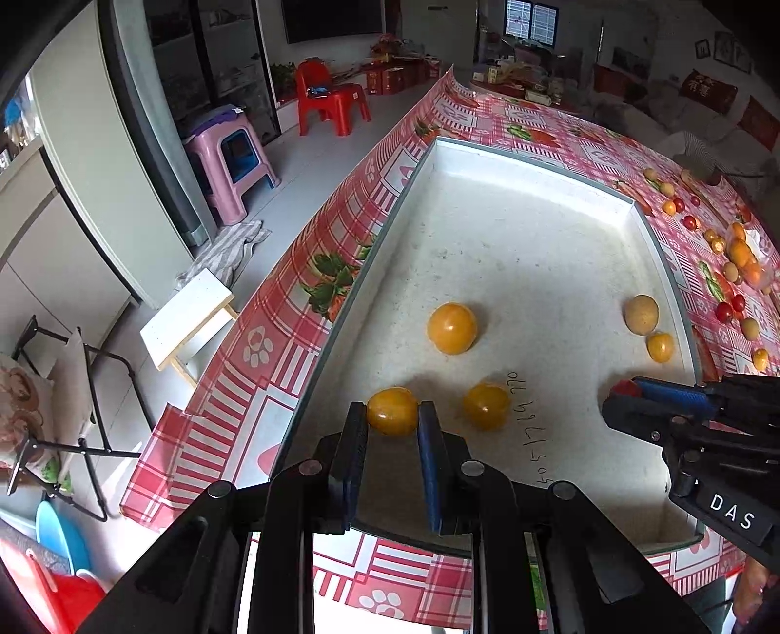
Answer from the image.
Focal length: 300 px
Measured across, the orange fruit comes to 20mm.
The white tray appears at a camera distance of 224mm.
